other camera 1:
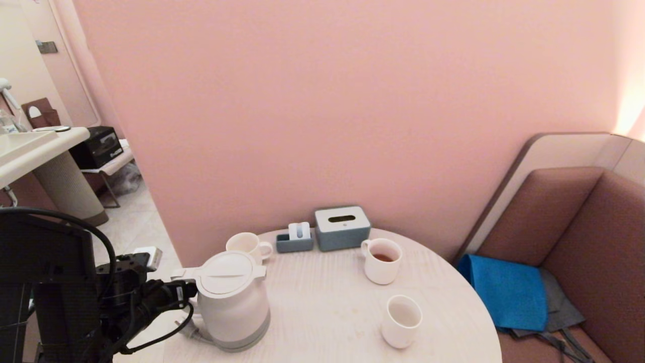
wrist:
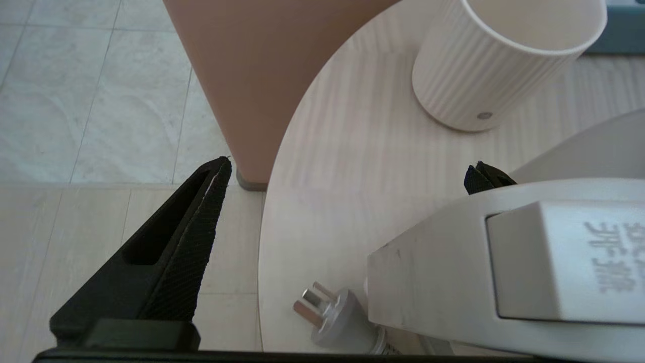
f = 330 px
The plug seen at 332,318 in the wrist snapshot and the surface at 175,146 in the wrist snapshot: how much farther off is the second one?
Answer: around 91.0 centimeters
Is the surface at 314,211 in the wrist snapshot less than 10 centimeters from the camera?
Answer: nope
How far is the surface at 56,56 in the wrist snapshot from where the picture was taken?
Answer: around 118.8 centimeters
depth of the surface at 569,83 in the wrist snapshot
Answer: around 29.9 centimeters
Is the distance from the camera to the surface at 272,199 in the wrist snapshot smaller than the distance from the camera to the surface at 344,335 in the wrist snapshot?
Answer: nope
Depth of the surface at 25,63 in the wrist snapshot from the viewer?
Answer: around 117.1 centimeters
